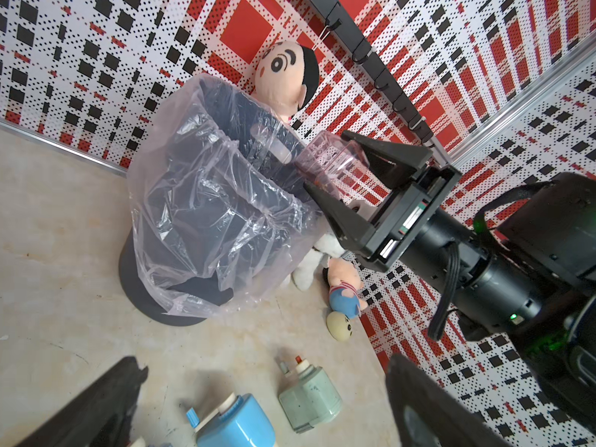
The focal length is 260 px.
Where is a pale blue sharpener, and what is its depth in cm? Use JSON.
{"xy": [236, 429], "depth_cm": 29.2}
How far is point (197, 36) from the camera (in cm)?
44.1
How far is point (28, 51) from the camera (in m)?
0.405
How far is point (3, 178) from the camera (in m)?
0.374
